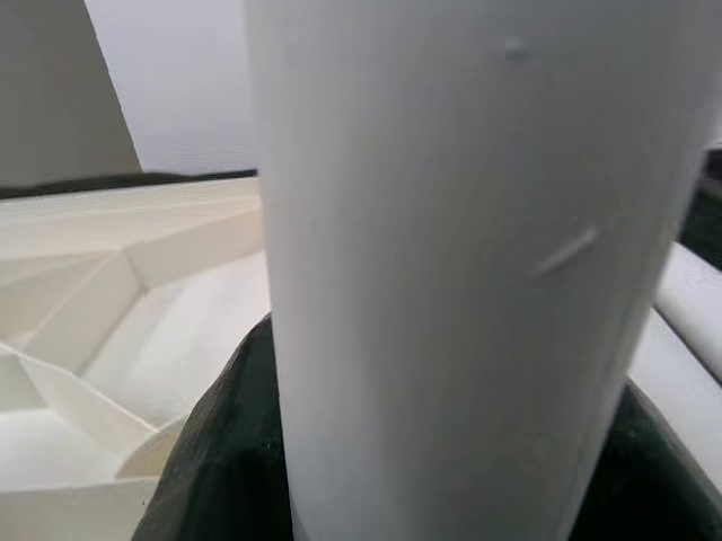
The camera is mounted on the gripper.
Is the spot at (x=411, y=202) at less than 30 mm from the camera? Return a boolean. false
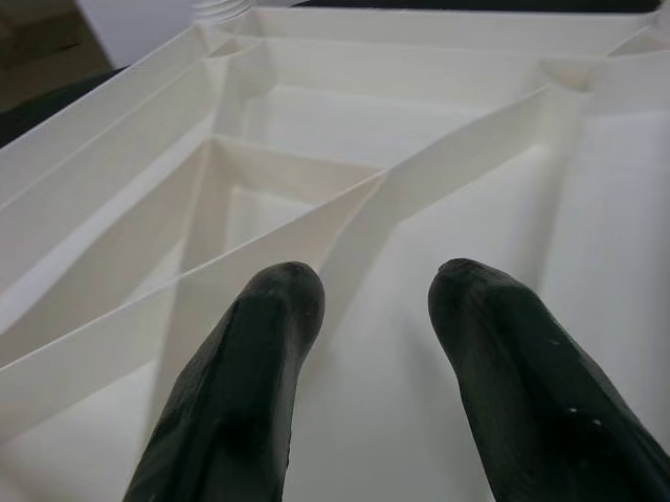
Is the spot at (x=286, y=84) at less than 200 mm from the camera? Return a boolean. false
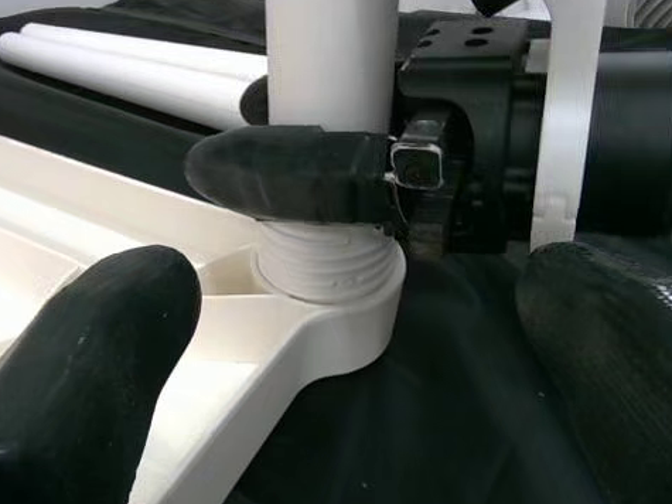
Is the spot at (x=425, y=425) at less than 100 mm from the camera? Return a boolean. false
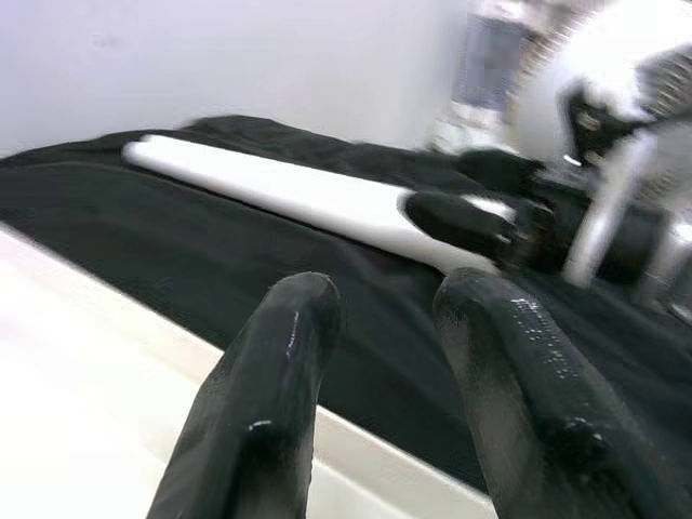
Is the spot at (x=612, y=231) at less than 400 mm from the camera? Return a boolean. true
